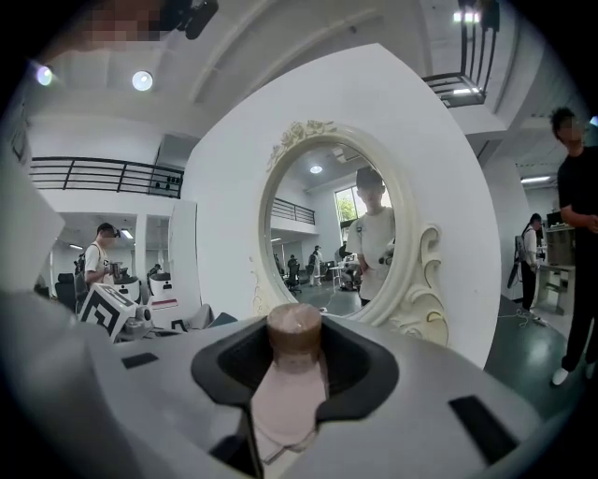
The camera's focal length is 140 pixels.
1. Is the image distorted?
Yes, by a fisheye lens.
2. how far is it the spot at pixel 349,217 to the point at 294,331
A rough figure will do. Write numbers in words.
thirty-five centimetres
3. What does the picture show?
A fisheye view of a bright indoor workspace, with a gripper holding a pinkish-brown object in front of an ornate oval mirror and several people around.
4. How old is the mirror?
Can't tell from the photo.
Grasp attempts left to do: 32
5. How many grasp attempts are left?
There are 32 grasp attempts left.
